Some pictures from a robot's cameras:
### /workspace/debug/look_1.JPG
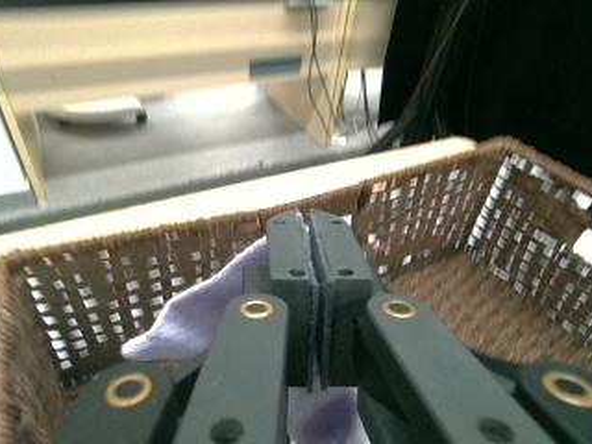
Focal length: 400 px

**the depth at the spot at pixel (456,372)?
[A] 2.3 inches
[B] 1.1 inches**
[A]

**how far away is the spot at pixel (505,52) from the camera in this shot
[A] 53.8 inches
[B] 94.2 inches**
[A]

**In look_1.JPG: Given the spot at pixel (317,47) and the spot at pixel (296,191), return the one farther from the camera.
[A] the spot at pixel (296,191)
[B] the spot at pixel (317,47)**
[B]

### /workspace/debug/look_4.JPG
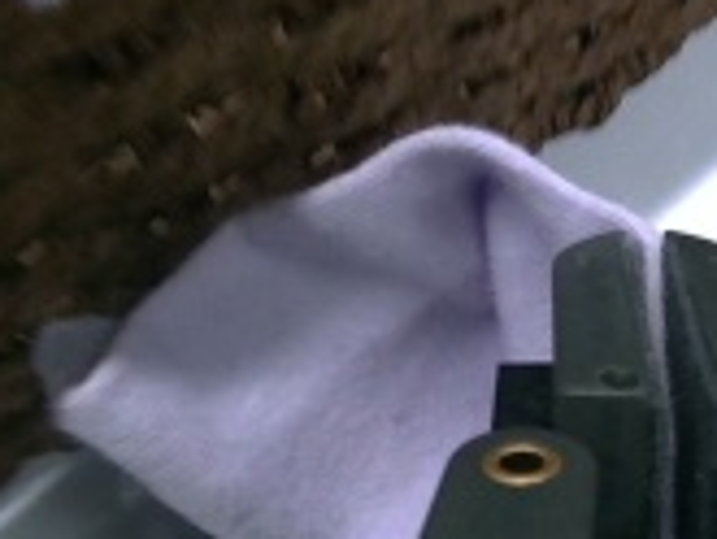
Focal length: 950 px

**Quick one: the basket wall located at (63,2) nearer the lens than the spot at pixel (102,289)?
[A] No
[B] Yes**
[B]

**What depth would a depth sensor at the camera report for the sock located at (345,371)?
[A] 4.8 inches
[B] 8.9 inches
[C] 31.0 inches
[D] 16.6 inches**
[A]

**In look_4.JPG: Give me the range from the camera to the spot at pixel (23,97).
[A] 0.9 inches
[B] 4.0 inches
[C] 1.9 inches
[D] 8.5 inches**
[B]

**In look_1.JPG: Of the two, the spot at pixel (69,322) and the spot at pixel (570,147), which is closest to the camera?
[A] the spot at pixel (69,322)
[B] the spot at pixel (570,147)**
[A]

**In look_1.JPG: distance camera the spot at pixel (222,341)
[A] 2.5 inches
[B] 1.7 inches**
[A]

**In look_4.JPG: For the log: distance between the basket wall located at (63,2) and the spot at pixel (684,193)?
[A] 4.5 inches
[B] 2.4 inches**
[A]

